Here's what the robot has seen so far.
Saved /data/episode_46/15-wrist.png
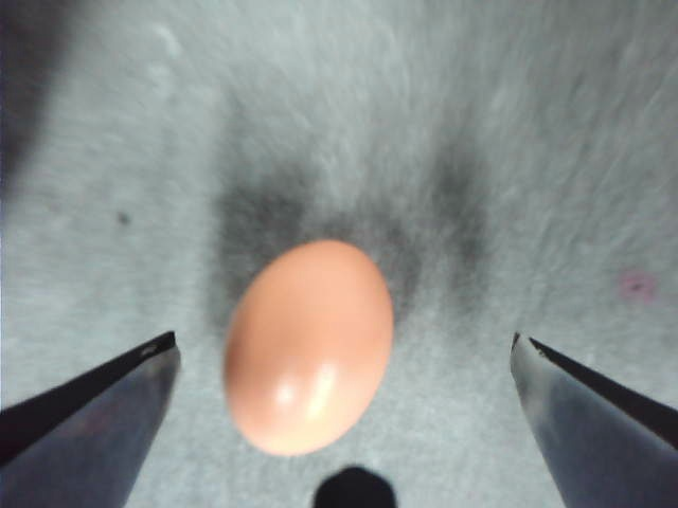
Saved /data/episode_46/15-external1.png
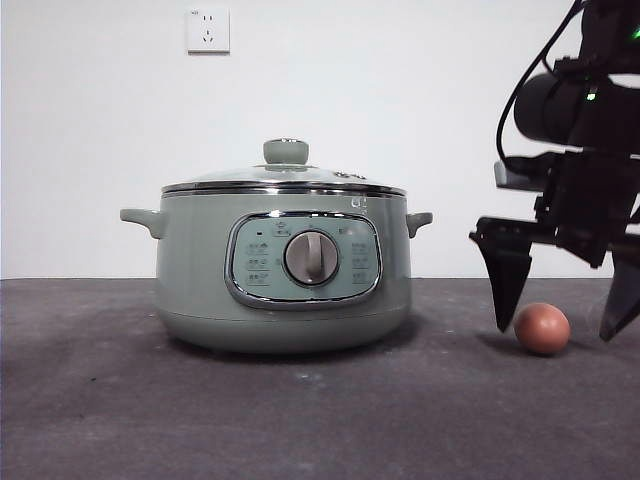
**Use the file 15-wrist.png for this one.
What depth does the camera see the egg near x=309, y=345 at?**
11.7 centimetres.

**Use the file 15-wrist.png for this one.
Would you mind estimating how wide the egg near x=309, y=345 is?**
4.3 centimetres.

